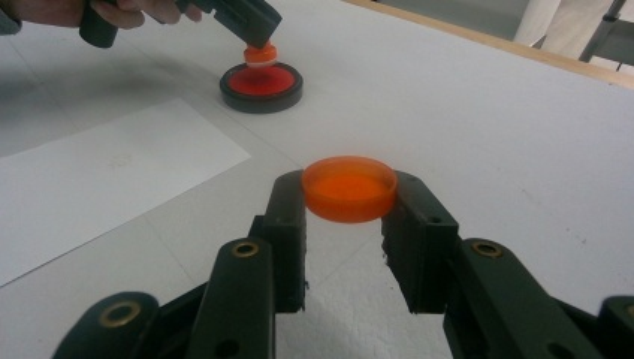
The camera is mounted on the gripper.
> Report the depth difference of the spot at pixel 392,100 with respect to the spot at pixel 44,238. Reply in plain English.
Taking the spot at pixel 44,238 as the reference, the spot at pixel 392,100 is farther away by 10.8 centimeters.
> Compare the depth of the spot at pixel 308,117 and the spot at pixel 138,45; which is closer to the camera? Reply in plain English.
Of the spot at pixel 308,117 and the spot at pixel 138,45, the one in front from the camera's view is the spot at pixel 308,117.
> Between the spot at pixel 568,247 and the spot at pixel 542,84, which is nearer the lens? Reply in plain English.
Measured from the camera, the closer of the spot at pixel 542,84 and the spot at pixel 568,247 is the spot at pixel 568,247.
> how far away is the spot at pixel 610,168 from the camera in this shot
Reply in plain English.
Relative to the camera, the spot at pixel 610,168 sits at a depth of 21.8 centimeters.
